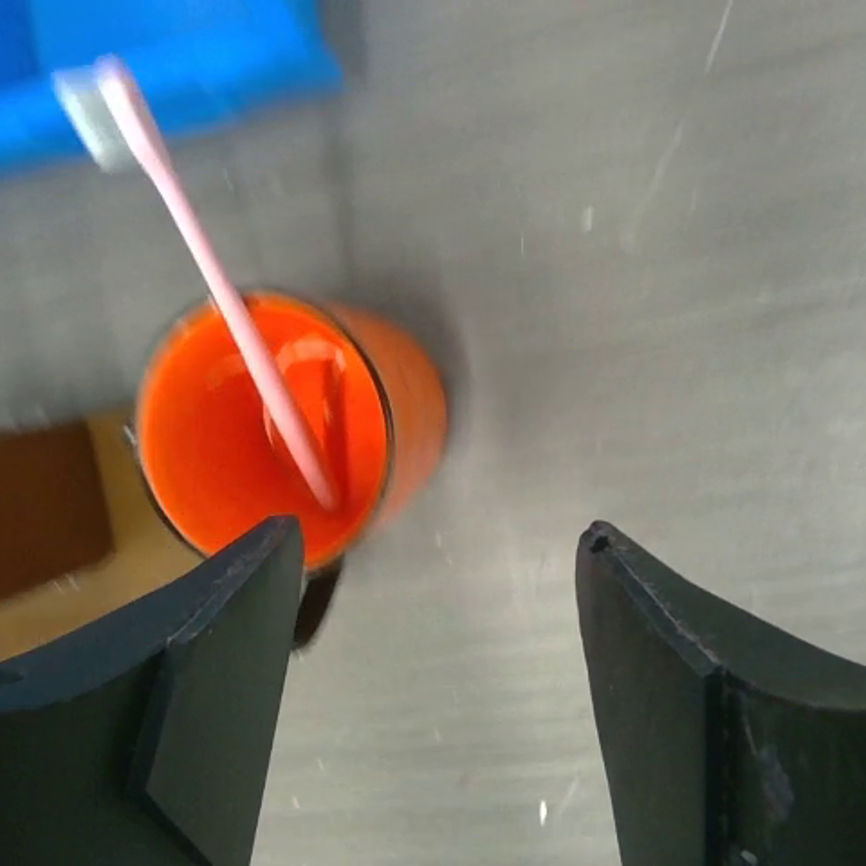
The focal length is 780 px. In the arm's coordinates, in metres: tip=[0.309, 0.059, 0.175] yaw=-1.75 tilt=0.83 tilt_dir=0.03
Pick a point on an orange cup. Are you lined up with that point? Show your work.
Orange cup: at (221, 477)
Where the gripper would land if it went straight down: (535, 462)
Gap right in the picture ≈ -0.102 m
Gap up in the picture ≈ 0.000 m
Picture right, in the arm's axes = (cos(yaw), sin(yaw)) = (cos(-1.75), sin(-1.75)) = (-0.178, -0.984)
Picture up, in the arm's axes = (-sin(yaw), cos(yaw)) = (0.984, -0.178)
Move = gap right × picture right + gap up × picture up = -0.102 × (-0.178, -0.984) + 0.000 × (0.984, -0.178) = (0.018, 0.100) m
Target = tip + move = (0.309, 0.059) + (0.018, 0.100) = (0.327, 0.159) m
Length of the move = √(0.018² + 0.100²) = 0.102 m
Lined up (within 0.02 m)? 0.102 ≥ 0.02, so no
